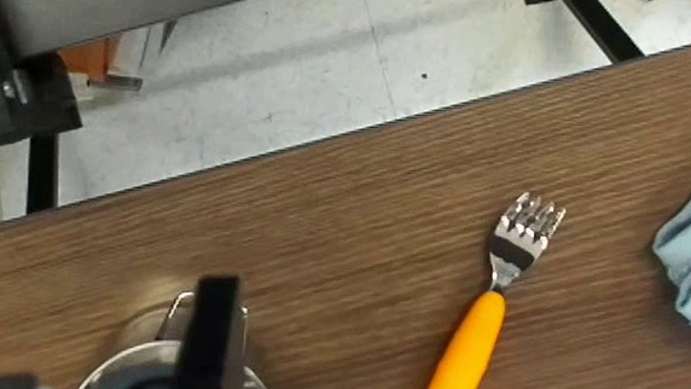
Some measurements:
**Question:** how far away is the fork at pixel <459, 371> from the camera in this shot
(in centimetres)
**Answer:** about 44.0 cm

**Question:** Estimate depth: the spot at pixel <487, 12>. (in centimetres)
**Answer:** about 117.1 cm

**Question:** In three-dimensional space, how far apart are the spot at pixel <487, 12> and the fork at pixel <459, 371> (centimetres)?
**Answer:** about 81.2 cm

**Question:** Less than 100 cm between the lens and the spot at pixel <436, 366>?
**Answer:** yes

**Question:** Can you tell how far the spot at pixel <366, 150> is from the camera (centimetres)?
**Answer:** about 43.3 cm

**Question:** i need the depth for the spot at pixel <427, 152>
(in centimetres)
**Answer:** about 43.5 cm

